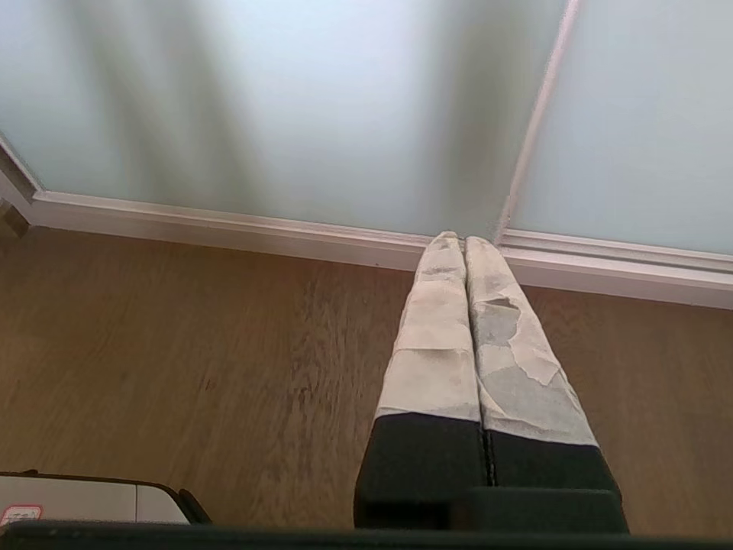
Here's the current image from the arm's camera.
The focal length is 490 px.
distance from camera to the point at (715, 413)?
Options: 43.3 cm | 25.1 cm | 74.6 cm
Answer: 74.6 cm
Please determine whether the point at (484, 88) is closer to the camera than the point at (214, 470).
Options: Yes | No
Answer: Yes
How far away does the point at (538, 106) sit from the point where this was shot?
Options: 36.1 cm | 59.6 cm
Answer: 59.6 cm
